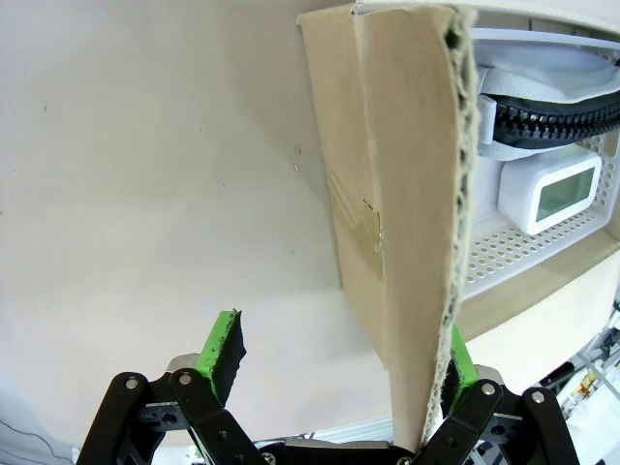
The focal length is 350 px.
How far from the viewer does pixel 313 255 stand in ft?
1.024

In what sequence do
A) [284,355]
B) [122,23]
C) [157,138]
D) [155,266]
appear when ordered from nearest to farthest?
[122,23] → [157,138] → [155,266] → [284,355]

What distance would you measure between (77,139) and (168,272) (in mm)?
132

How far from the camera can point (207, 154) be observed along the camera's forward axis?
0.791 ft

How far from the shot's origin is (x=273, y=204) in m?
0.277

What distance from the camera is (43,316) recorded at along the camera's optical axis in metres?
0.258

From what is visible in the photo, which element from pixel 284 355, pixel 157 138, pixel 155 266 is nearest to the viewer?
pixel 157 138

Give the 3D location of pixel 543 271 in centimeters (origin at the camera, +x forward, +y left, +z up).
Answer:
(29.3, -22.9, -3.3)

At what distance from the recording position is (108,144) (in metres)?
0.214

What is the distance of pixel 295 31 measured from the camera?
0.213 meters

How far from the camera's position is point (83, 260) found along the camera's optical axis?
24.8cm

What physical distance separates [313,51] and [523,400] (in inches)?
8.41

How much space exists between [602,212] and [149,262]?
1.615 ft

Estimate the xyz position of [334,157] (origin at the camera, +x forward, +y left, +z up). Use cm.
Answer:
(23.5, -1.6, 5.5)

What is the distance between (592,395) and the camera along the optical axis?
1268mm

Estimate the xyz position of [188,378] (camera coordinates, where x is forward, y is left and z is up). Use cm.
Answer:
(9.8, 3.8, -4.3)

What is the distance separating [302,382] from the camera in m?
0.403

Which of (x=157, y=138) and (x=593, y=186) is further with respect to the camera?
(x=593, y=186)

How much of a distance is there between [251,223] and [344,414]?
35.0 cm

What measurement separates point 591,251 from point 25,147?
0.536 meters

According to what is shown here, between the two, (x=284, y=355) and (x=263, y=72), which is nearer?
(x=263, y=72)

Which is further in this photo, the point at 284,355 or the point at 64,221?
the point at 284,355
